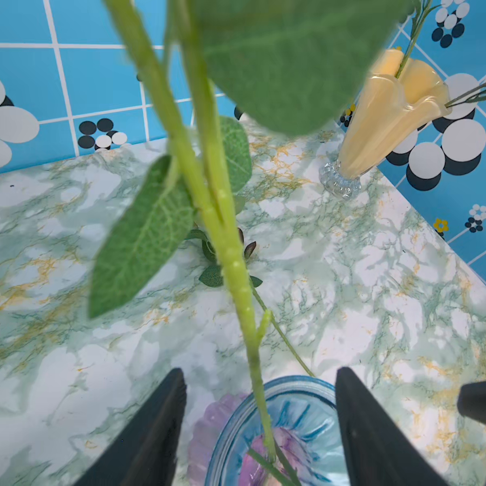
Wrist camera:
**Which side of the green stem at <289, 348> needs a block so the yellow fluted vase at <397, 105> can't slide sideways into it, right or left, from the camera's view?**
right

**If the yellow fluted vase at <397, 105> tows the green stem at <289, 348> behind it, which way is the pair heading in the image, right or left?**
right

